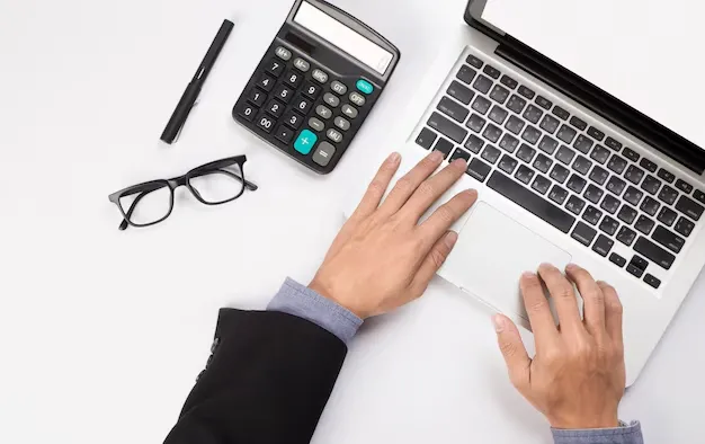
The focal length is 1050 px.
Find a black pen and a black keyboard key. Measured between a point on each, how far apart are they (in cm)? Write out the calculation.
Black pen: pixel (196, 85), depth ≈ 107.7 cm
Black keyboard key: pixel (654, 252), depth ≈ 101.4 cm
Gap in the image plane ≈ 48.3 cm
Depth gap = 107.7 - 101.4 = 6.3 cm
Total distance = √(gap in the image plane² + depth gap²) = √(48.3² + 6.3²) = 48.7 cm
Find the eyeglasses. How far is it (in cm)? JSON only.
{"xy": [196, 180], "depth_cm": 107.9}
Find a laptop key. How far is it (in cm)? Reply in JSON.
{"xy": [531, 202], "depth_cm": 102.2}
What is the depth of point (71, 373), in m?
1.085
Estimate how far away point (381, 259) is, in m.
1.051
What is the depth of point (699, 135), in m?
0.921
